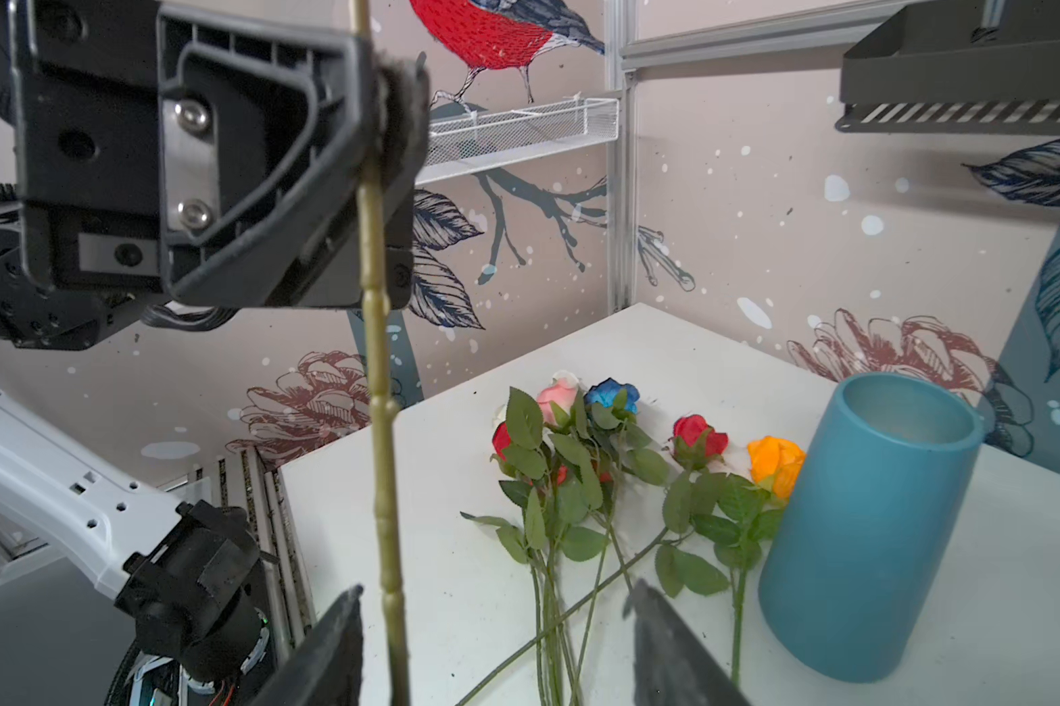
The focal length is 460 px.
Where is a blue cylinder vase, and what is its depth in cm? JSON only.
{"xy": [869, 518], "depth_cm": 27.9}
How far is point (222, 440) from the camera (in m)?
0.669
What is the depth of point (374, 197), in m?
0.080
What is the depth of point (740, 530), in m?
0.462
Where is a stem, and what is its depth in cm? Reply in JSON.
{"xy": [653, 544], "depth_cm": 45.4}
